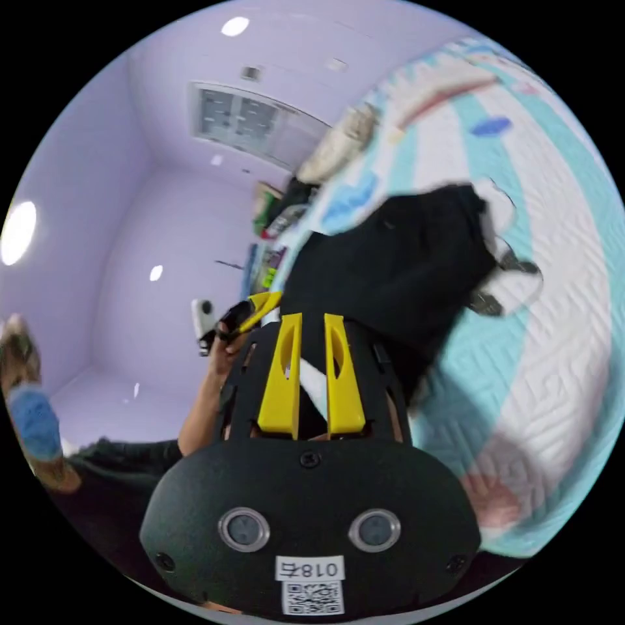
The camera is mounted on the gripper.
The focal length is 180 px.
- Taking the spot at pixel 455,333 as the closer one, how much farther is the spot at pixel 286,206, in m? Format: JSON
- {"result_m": 0.64}
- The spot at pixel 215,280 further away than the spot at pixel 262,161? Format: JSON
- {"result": true}
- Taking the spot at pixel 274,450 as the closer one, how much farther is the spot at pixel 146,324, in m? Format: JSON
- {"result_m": 2.19}
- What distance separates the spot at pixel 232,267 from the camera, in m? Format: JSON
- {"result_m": 2.65}
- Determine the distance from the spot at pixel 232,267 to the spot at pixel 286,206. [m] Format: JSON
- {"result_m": 2.19}
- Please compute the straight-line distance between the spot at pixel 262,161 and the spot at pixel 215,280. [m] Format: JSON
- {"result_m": 1.81}
